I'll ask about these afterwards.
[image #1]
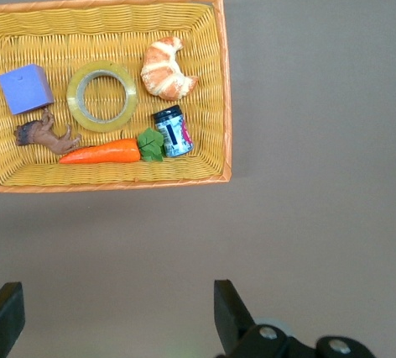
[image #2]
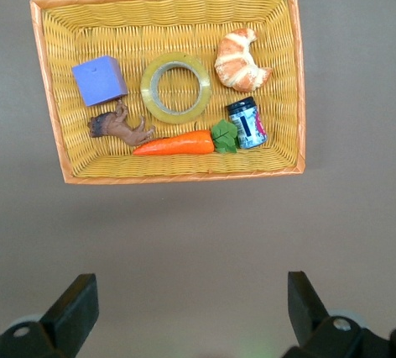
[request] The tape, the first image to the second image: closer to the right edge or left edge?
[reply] Right edge
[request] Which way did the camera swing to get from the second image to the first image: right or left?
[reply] Right
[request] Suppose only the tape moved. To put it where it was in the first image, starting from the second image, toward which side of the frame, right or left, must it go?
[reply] Left
